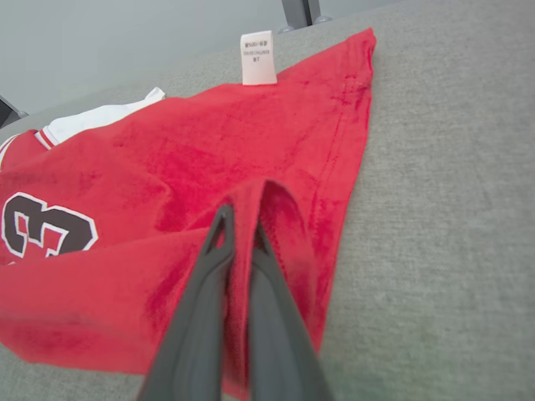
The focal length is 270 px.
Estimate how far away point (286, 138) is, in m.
0.16
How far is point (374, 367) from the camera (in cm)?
9.4
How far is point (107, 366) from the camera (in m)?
0.13
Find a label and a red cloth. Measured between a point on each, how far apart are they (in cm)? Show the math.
Label: at (256, 42), depth ≈ 16.7 cm
Red cloth: at (117, 195), depth ≈ 16.5 cm
Difference in the image plane ≈ 12.7 cm
Depth difference = 16.7 - 16.5 = 0.2 cm
Distance = √(difference in the image plane² + depth difference²) = √(12.7² + 0.2²) = 12.7 cm
